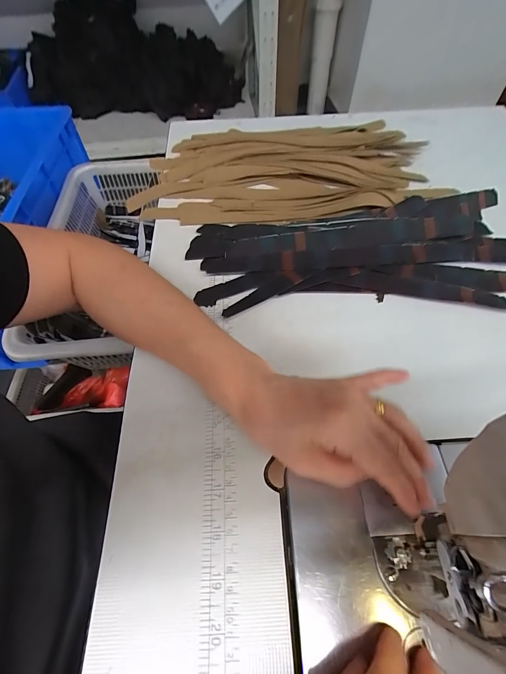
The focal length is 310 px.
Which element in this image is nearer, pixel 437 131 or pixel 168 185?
pixel 168 185

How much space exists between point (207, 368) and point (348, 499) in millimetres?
136

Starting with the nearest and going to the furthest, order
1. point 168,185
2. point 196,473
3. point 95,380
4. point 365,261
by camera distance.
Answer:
point 196,473
point 365,261
point 168,185
point 95,380

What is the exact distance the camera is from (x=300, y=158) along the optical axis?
0.414 metres

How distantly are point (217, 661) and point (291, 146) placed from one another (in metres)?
0.511

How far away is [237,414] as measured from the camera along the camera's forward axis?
0.219 m

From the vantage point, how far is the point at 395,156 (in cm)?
43.2

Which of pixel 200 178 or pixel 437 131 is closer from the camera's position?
pixel 200 178

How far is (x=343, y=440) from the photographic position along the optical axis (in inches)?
6.98

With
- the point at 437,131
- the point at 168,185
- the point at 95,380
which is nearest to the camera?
the point at 168,185

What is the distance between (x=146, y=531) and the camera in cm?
21.0

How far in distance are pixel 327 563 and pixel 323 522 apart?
0.023 metres

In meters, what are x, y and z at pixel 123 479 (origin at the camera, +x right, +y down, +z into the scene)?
(-0.093, 0.103, 0.227)

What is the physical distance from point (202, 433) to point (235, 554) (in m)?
0.082

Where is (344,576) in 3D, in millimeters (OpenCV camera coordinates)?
(57, 149, 196)

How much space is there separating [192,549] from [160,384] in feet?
0.400

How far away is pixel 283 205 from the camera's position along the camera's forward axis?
0.382 m

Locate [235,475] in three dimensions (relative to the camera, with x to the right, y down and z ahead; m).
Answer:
(-0.013, 0.100, 0.229)

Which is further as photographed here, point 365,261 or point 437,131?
point 437,131

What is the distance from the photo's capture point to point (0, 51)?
1520mm

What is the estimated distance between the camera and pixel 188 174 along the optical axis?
415 mm

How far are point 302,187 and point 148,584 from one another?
41.8cm

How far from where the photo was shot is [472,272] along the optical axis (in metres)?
0.322
